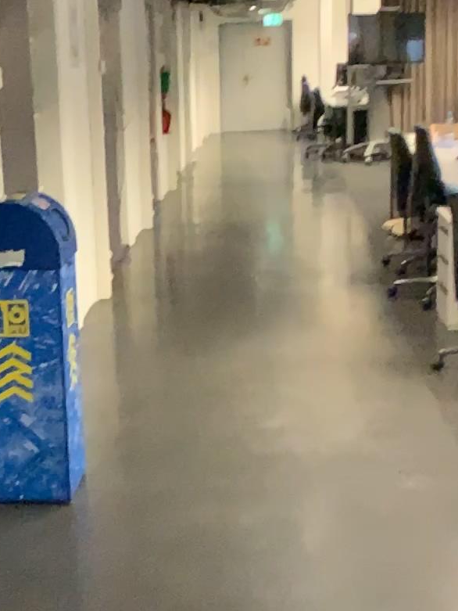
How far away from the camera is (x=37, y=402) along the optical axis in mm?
4338

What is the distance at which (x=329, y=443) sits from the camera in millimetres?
4948

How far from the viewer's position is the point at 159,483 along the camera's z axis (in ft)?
14.8

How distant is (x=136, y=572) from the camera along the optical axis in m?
3.78
